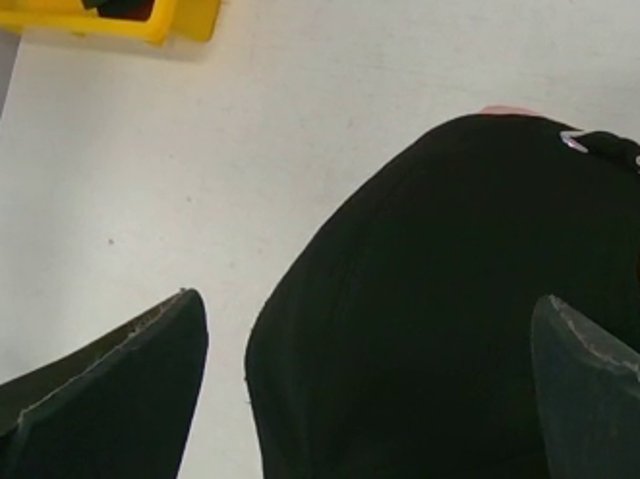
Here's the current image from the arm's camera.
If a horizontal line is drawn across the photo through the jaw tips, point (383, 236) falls above it.
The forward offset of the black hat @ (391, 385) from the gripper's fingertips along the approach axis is 0.007 meters.
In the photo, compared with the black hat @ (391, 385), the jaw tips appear higher.
